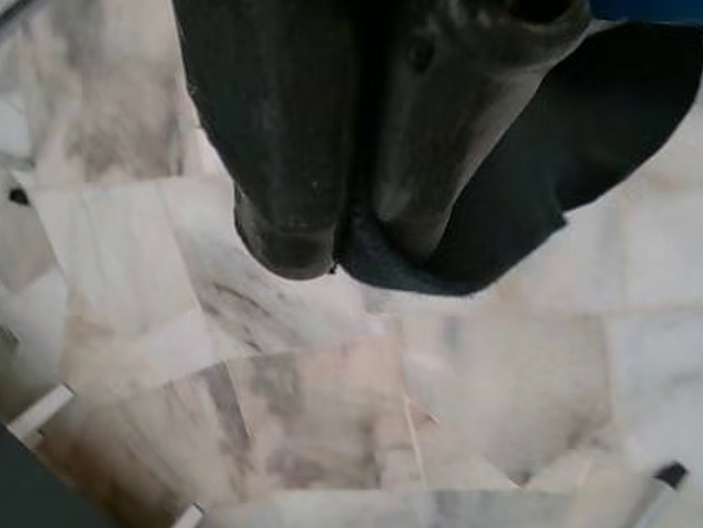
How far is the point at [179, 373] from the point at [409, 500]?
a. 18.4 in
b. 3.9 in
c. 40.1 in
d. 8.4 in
a. 18.4 in

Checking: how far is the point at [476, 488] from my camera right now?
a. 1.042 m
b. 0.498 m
a. 1.042 m

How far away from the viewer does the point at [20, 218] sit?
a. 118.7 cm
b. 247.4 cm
a. 118.7 cm

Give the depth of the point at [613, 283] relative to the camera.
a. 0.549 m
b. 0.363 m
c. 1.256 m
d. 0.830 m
d. 0.830 m

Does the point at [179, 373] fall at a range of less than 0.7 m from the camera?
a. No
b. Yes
a. No

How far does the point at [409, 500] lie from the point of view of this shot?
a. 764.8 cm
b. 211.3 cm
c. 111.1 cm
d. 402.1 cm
c. 111.1 cm

